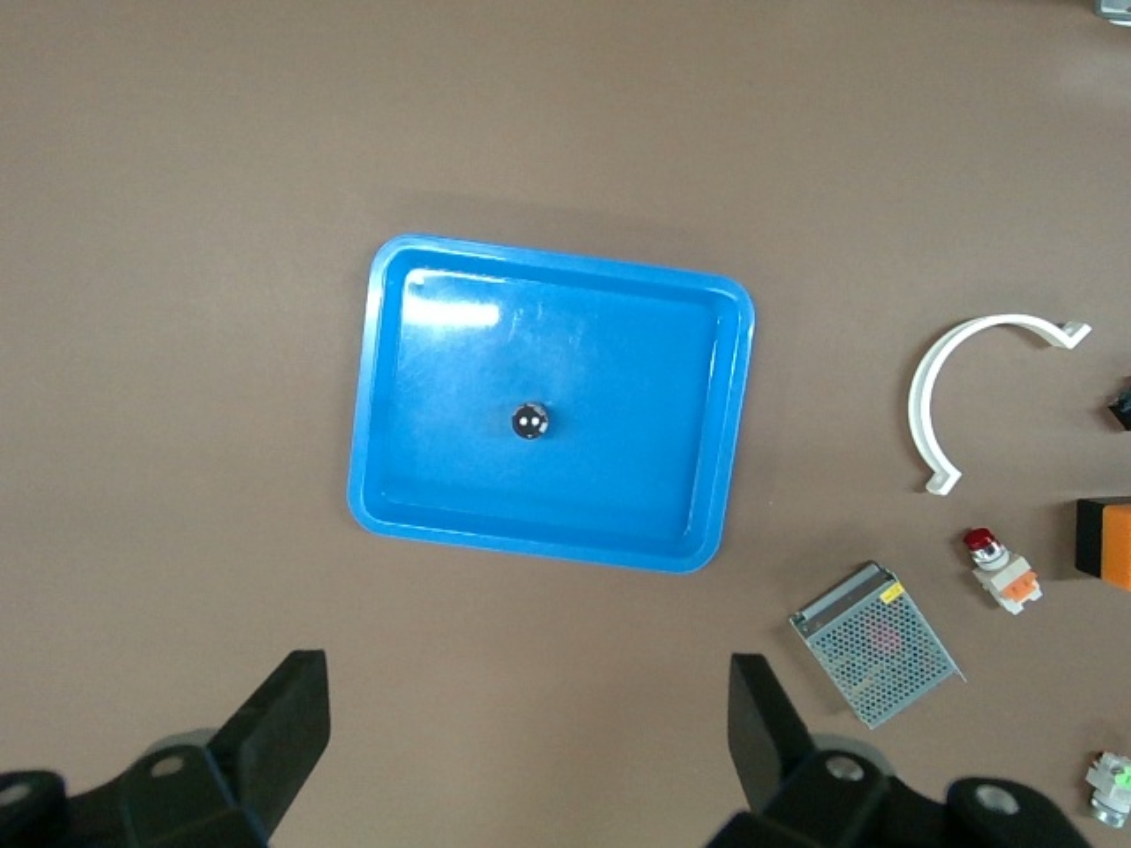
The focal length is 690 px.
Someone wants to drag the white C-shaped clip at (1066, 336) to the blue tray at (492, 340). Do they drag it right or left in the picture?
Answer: left
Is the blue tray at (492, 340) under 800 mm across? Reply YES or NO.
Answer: YES
